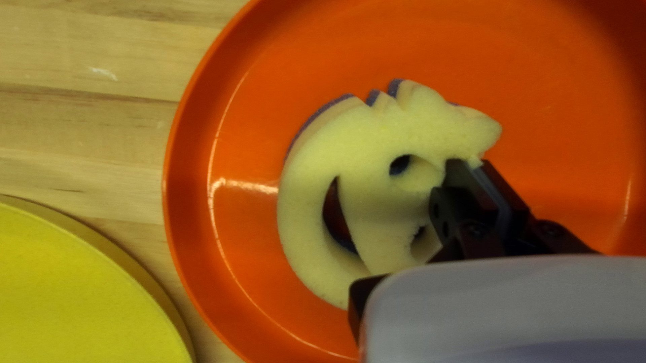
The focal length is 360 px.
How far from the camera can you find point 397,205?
0.159 m

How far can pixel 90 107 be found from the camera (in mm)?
181

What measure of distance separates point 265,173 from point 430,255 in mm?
92

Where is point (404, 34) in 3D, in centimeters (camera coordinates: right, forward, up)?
(3.7, 16.3, 7.0)

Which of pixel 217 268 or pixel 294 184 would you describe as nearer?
pixel 294 184

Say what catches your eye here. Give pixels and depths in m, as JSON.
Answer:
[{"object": "plate", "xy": [236, 140], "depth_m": 0.182}, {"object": "sponge", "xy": [377, 140], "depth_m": 0.148}]

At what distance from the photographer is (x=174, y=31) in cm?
16.8

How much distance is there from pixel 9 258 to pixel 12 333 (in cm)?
5.7

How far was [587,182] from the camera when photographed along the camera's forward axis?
18.5cm

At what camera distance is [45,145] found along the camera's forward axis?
188mm

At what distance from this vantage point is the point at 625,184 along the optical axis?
7.23 inches

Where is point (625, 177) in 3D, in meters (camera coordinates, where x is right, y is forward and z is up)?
(0.154, 0.182, 0.004)

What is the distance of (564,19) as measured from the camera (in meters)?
0.159

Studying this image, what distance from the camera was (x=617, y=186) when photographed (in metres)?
0.184

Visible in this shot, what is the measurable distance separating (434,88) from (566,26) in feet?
0.204

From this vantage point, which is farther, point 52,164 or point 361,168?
point 52,164
